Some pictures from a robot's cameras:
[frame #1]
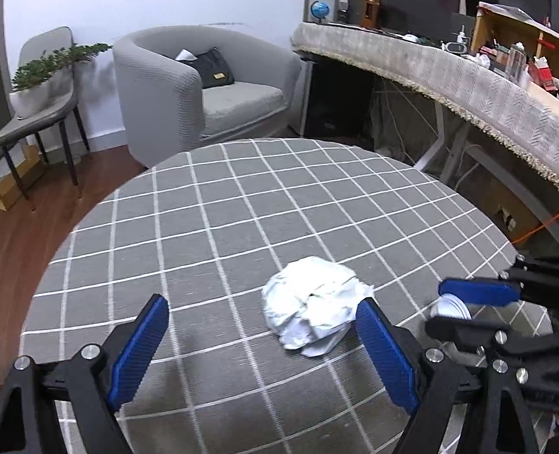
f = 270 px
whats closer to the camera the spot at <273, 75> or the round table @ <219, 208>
round table @ <219, 208>
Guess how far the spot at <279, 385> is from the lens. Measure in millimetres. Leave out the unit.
128
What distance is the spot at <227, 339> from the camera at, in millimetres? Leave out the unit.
144
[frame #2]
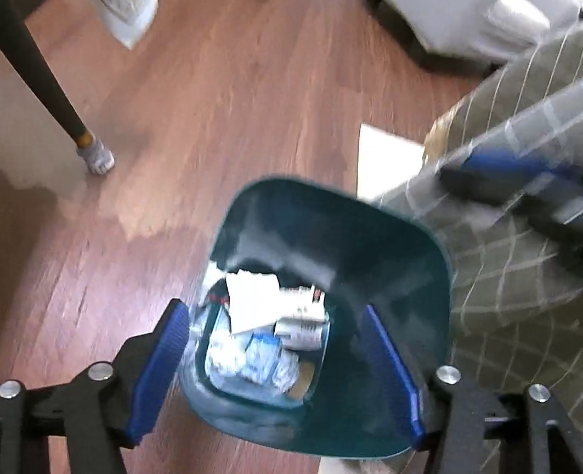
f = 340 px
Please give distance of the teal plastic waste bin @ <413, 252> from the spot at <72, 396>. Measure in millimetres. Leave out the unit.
331
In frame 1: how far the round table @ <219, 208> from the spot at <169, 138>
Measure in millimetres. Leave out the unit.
688
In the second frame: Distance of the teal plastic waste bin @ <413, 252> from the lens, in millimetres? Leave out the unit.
339
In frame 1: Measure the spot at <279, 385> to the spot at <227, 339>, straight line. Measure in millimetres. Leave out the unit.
41
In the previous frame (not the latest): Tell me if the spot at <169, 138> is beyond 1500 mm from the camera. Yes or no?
No
